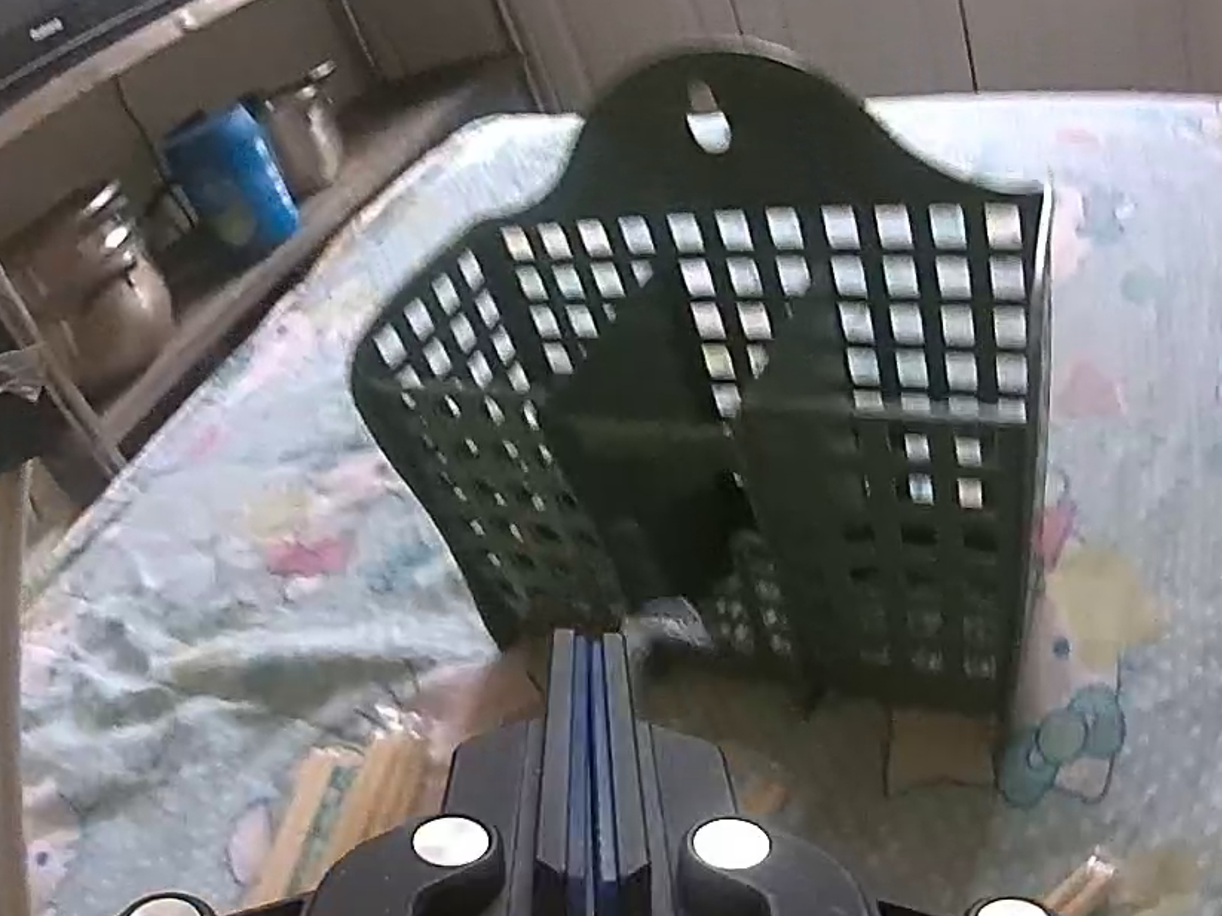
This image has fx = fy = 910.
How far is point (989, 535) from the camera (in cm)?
18.2
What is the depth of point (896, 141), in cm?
20.8
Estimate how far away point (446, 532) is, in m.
0.279
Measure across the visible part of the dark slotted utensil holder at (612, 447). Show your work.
True size ≈ 14.7 cm
Edge pixels: (675, 596), (755, 48)
Size in pixels = sqrt((755 - 675)^2 + (596 - 48)^2) = 554 px
